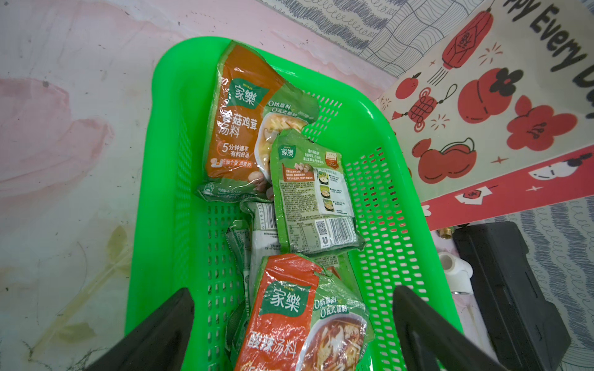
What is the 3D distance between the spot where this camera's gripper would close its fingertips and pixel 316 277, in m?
0.115

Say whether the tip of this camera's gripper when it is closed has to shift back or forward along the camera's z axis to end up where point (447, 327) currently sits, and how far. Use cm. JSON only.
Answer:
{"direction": "back", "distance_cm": 2.7}

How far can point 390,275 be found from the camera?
0.804 ft

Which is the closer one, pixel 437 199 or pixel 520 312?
pixel 437 199

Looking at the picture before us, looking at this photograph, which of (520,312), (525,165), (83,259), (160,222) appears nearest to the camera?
(160,222)

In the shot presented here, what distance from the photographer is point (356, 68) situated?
19.59 inches

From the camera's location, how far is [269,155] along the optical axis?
0.238 meters

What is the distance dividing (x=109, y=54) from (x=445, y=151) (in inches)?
15.46

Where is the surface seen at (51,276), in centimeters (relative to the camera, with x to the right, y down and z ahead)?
(-17.5, 6.5, 15.0)

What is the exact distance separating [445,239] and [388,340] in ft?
0.926

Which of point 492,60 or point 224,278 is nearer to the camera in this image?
point 224,278

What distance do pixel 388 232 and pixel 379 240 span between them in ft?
0.050

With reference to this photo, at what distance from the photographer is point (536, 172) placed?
0.212 m

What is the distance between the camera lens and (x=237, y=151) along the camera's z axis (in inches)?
8.57

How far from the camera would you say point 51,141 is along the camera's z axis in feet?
0.578

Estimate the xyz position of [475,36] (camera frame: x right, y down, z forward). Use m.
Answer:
(0.215, -0.160, 0.245)

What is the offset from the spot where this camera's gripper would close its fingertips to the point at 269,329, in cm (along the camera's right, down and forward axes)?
(-1.9, 6.2, 7.3)

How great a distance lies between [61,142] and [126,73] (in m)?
0.094

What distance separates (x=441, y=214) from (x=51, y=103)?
46.0cm

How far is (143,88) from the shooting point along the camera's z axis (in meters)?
0.230

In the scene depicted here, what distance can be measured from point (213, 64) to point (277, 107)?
79mm

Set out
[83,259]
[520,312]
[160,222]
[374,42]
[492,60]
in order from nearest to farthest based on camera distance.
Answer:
1. [160,222]
2. [83,259]
3. [492,60]
4. [520,312]
5. [374,42]

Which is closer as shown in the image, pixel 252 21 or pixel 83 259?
pixel 83 259

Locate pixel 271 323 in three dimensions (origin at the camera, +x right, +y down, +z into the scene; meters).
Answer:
(-0.018, 0.110, 0.170)

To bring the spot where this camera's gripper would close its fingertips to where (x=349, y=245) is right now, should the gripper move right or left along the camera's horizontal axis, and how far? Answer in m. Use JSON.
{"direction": "right", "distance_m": 0.067}

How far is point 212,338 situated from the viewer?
18.0cm

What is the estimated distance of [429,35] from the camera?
534 millimetres
